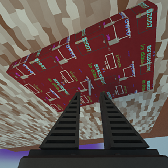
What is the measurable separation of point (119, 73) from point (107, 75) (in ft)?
0.075

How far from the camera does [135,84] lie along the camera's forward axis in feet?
0.733

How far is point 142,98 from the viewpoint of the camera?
0.316m

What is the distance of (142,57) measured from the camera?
0.175 metres

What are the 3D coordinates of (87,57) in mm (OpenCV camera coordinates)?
(6, -42, 173)

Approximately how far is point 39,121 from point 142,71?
385 millimetres

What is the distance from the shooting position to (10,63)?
0.701ft

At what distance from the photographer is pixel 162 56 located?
0.210 metres

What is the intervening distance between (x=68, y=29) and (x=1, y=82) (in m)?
0.201

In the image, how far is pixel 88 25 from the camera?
0.165m

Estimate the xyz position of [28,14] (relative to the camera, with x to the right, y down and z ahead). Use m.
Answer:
(-0.076, -0.097, 0.152)

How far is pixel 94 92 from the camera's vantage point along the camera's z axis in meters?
0.242

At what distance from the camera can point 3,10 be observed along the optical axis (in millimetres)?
148

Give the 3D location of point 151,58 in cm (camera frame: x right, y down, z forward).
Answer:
(10.9, -4.2, 17.7)

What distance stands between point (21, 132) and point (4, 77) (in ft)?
1.190

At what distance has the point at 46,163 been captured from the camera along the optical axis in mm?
76
